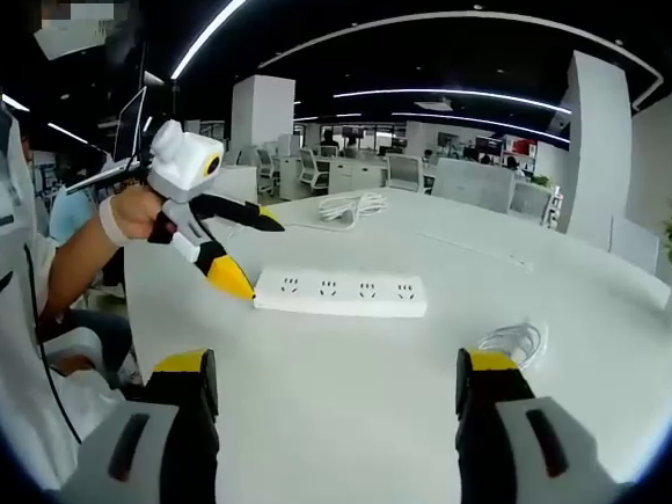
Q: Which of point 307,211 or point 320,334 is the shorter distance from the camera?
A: point 320,334
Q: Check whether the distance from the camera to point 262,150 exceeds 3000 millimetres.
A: yep
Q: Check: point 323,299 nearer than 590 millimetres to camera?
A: yep
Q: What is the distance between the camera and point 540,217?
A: 1678 millimetres
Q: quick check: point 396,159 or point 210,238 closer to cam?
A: point 210,238
